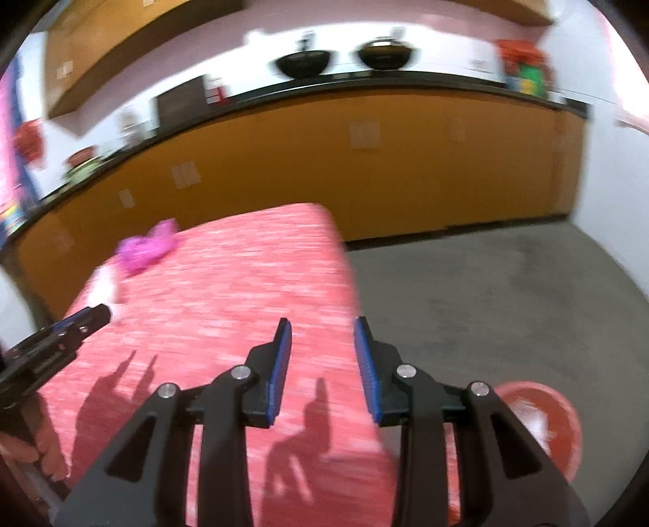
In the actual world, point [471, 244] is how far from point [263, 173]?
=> around 103.8cm
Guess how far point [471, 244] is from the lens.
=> around 109.4cm
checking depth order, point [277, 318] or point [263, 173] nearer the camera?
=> point [277, 318]
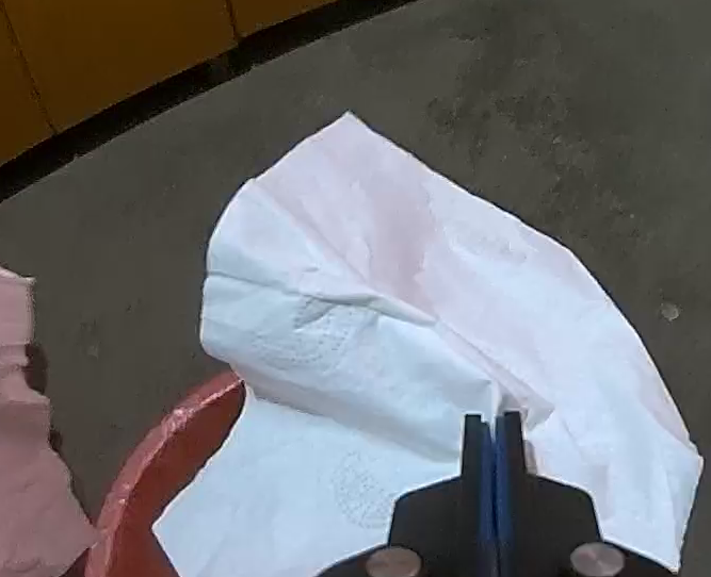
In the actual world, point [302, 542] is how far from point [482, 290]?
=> around 7.3cm
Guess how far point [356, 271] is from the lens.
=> around 13.8cm
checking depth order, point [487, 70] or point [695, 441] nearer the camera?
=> point [695, 441]
